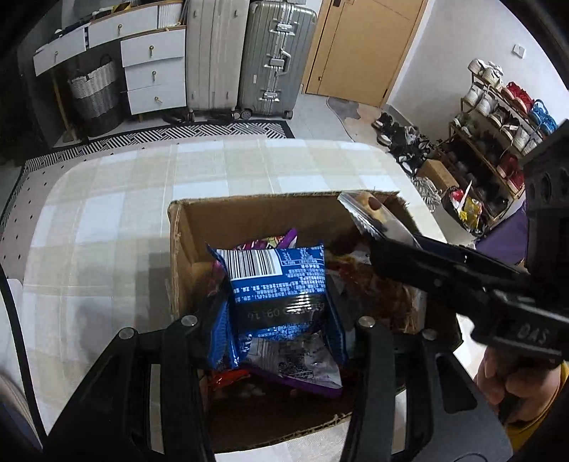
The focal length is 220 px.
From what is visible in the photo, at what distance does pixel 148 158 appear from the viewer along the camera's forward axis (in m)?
0.332

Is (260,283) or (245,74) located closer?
(260,283)

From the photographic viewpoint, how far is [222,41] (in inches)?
35.21

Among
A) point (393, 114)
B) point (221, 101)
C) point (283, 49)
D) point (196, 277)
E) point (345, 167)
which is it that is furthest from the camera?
point (393, 114)

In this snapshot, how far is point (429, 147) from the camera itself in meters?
1.584

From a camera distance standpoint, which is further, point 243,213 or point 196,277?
point 196,277

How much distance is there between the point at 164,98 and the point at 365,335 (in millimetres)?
1583

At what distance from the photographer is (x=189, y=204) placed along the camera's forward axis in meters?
0.156

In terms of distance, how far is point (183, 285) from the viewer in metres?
0.146

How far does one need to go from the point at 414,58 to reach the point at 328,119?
1.516 metres

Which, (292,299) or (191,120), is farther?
(191,120)

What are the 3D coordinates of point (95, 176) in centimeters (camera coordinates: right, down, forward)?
(-33.6, -8.2, 28.8)

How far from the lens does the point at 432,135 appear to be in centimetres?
175.4

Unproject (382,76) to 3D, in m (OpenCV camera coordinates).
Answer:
(1.199, -1.698, 1.916)

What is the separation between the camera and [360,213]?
0.448 ft

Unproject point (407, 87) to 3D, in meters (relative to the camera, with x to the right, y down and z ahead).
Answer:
(1.527, -1.601, 1.910)

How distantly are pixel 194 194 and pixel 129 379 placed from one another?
11.36 inches

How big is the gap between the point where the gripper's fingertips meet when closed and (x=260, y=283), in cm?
4.0

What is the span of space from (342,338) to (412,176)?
1711mm

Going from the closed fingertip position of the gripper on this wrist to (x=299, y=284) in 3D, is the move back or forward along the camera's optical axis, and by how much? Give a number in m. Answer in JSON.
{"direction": "back", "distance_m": 0.036}

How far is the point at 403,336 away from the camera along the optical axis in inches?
2.66

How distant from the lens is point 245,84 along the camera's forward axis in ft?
3.930

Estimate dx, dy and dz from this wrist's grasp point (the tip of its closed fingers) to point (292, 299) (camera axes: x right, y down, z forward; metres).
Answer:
(0.006, 0.000, -0.039)

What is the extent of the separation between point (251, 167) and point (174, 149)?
15.5 cm

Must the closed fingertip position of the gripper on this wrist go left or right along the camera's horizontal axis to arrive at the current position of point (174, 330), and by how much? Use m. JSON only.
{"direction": "left", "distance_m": 0.038}

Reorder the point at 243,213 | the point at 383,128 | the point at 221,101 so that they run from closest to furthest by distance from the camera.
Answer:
the point at 243,213, the point at 221,101, the point at 383,128

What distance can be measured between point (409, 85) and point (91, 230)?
2.916 m
